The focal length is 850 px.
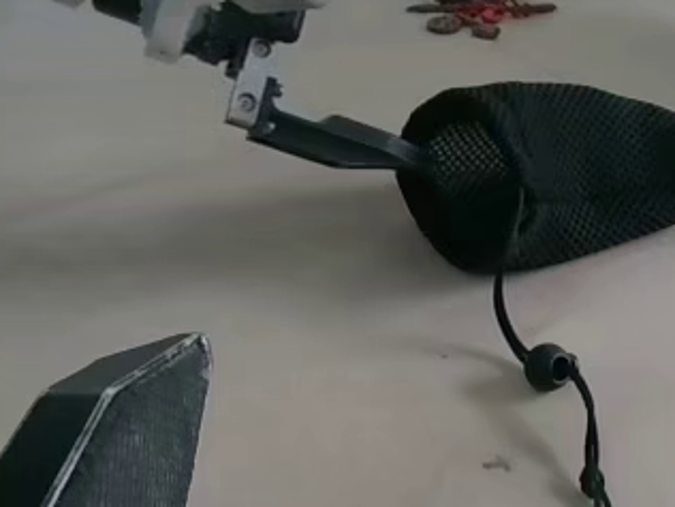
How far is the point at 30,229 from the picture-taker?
36.5cm

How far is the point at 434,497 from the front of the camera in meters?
0.24

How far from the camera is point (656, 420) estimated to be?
26.0 cm

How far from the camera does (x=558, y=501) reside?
0.777 ft

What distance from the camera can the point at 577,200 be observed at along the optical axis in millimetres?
316

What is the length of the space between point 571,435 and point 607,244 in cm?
9.7

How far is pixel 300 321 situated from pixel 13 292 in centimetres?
11.2

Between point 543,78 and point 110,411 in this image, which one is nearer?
point 110,411

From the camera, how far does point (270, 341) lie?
0.30m

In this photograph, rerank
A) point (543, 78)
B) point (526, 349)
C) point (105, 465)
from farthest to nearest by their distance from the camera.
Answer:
1. point (543, 78)
2. point (526, 349)
3. point (105, 465)

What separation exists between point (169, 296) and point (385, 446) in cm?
11.1

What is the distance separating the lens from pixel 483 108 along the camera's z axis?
0.32 m

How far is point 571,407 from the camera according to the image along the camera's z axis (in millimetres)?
268

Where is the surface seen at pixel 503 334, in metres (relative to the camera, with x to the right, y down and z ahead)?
(0.059, 0.029, 0.295)

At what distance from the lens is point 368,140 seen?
0.31m

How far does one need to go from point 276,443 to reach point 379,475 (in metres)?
0.03

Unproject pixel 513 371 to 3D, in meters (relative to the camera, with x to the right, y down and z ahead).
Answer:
(0.060, 0.040, 0.284)

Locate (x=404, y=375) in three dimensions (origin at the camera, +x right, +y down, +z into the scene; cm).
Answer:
(2.3, 4.1, 28.5)

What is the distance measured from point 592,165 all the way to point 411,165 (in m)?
0.07

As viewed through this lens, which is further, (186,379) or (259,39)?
(259,39)

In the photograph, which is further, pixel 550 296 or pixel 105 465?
pixel 550 296

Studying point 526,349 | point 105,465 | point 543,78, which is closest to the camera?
point 105,465

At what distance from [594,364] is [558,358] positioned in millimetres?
21
